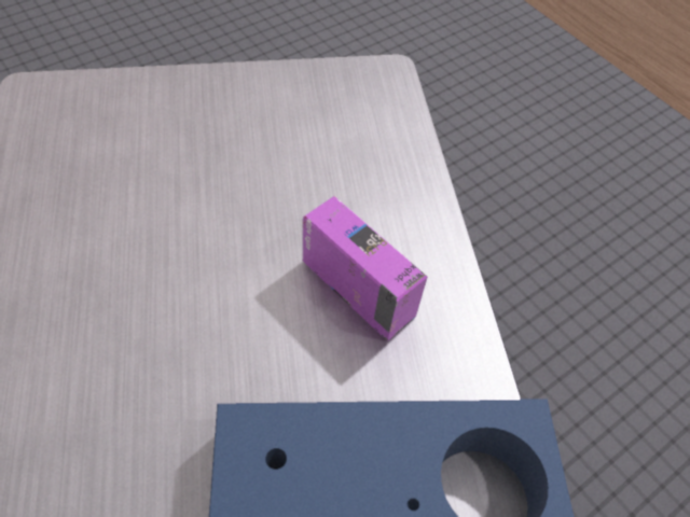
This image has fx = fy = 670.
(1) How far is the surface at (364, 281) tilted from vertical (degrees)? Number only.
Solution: 1
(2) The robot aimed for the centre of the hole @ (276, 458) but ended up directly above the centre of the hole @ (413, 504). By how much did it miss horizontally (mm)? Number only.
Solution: 46
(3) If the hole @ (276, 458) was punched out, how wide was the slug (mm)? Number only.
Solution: 7
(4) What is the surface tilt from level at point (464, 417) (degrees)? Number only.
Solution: 0
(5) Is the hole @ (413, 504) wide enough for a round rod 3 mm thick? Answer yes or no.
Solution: yes
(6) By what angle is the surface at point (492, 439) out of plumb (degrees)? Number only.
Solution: 0
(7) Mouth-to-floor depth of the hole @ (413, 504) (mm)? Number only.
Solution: 5
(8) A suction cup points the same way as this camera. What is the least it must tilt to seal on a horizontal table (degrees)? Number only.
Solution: 35
